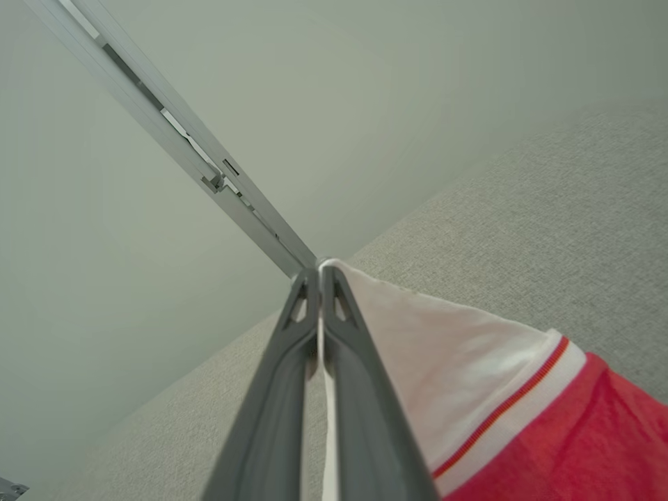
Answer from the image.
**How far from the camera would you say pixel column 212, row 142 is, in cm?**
54.4 cm

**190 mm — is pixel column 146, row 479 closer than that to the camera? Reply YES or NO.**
NO

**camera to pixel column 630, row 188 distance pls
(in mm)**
229 mm

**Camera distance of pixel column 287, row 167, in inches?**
23.0 in

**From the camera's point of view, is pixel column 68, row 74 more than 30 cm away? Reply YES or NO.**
YES

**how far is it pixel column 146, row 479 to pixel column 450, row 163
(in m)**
0.619 m

